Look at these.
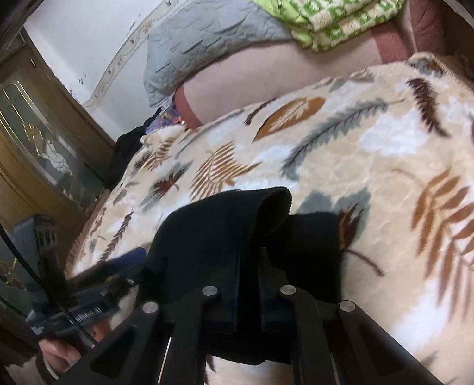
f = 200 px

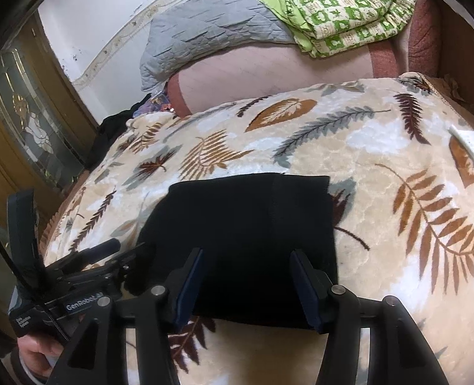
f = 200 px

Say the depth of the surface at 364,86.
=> 34.6 centimetres or so.
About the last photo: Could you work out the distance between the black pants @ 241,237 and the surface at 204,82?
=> Estimated: 59.0 centimetres.
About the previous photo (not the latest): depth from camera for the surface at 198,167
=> Roughly 42.1 centimetres from the viewpoint.
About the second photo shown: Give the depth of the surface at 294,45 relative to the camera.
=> Around 41.4 centimetres.
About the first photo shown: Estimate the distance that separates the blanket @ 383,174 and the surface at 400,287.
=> About 12.2 centimetres apart.
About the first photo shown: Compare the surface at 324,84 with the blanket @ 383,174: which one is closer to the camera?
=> The blanket @ 383,174 is in front.
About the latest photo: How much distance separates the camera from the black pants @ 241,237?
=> The depth is 16.0 centimetres.
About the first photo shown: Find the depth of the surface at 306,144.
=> The camera is 27.6 centimetres from the surface at 306,144.
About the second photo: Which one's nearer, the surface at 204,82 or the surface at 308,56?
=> The surface at 308,56.
